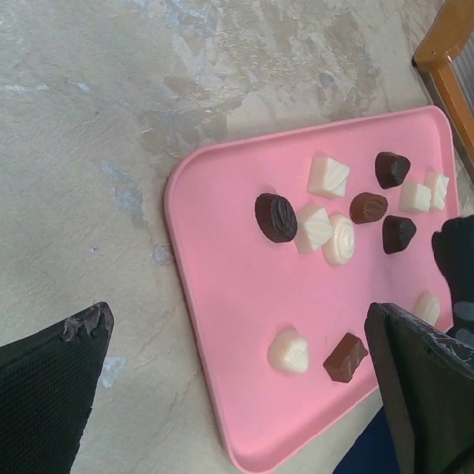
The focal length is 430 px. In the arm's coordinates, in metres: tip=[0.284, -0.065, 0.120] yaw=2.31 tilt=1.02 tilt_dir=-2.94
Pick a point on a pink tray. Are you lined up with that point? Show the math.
Pink tray: pixel (262, 288)
Going straight down, the gripper lands at: (127, 283)
Offset right in the picture ≈ 0.092 m
Offset up in the picture ≈ -0.009 m
Picture right, in the arm's axes = (cos(yaw), sin(yaw)) = (cos(2.31), sin(2.31)) = (-0.674, 0.739)
Picture up, in the arm's axes = (-sin(yaw), cos(yaw)) = (-0.739, -0.674)
Move = offset right × picture right + offset up × picture up = 0.092 × (-0.674, 0.739) + (-0.009) × (-0.739, -0.674) = (-0.055, 0.074) m
Goal = tip + move = (0.284, -0.065) + (-0.055, 0.074) = (0.229, 0.009) m
Distance to move = √((-0.055)² + 0.074²) = 0.092 m
Lined up (within 0.02 m)? 0.092 ≥ 0.02, so no
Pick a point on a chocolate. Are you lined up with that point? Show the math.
Chocolate: pixel (274, 209)
Going straight down, the gripper lands at: (127, 283)
Offset right in the picture ≈ 0.091 m
Offset up in the picture ≈ 0.043 m
Picture right, in the arm's axes = (cos(yaw), sin(yaw)) = (cos(2.31), sin(2.31)) = (-0.674, 0.739)
Picture up, in the arm's axes = (-sin(yaw), cos(yaw)) = (-0.739, -0.674)
Move = offset right × picture right + offset up × picture up = 0.091 × (-0.674, 0.739) + 0.043 × (-0.739, -0.674) = (-0.093, 0.038) m
Goal = tip + move = (0.284, -0.065) + (-0.093, 0.038) = (0.191, -0.027) m
Distance to move = √((-0.093)² + 0.038²) = 0.100 m
Lined up (within 0.02 m)? 0.100 ≥ 0.02, so no
